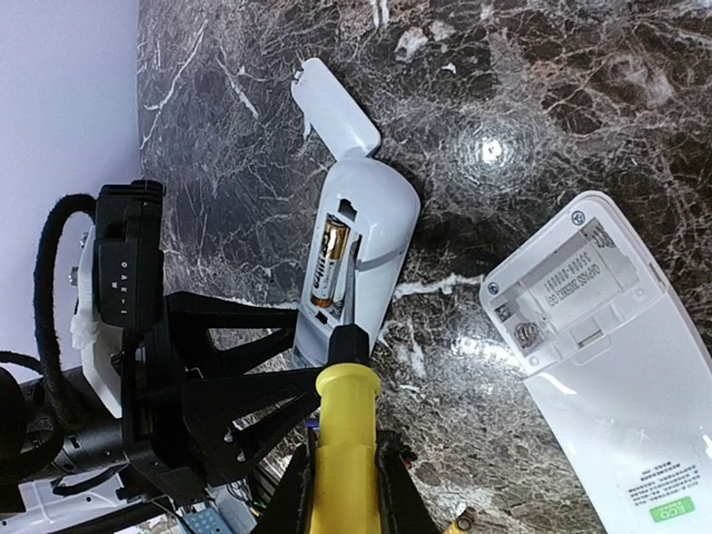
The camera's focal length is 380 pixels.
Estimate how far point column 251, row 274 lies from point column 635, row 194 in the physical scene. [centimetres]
Estimated: 23.8 centimetres.
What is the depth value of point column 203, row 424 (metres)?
Roughly 0.135 metres.
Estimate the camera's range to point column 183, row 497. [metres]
0.144 metres.
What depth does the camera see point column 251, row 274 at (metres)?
0.269 metres or so.
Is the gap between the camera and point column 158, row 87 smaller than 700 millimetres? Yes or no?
Yes.
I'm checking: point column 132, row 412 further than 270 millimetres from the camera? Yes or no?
No.
